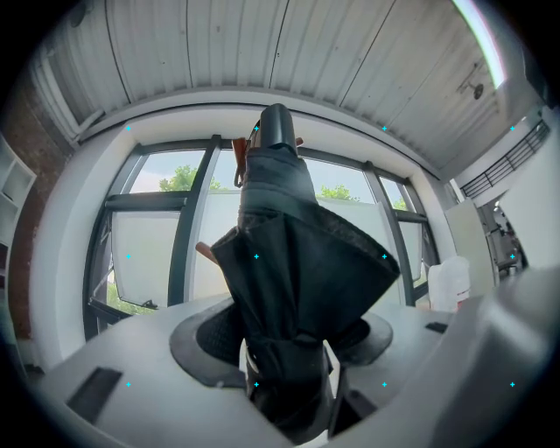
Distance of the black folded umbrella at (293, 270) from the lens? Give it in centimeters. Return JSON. {"estimate_cm": 6.6}
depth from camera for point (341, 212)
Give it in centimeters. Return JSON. {"estimate_cm": 99.5}
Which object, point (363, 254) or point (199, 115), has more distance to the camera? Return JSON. {"estimate": "point (199, 115)"}
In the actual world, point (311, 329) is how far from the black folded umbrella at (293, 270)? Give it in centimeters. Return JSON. {"estimate_cm": 4.2}
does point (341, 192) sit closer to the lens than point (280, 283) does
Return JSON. {"estimate": false}
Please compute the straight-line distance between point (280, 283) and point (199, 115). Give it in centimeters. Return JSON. {"estimate_cm": 128.9}
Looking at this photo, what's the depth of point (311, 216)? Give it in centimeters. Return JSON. {"estimate_cm": 6.6}
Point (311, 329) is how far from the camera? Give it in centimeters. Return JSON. {"estimate_cm": 6.7}
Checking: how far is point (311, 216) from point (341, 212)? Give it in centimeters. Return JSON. {"estimate_cm": 104.4}
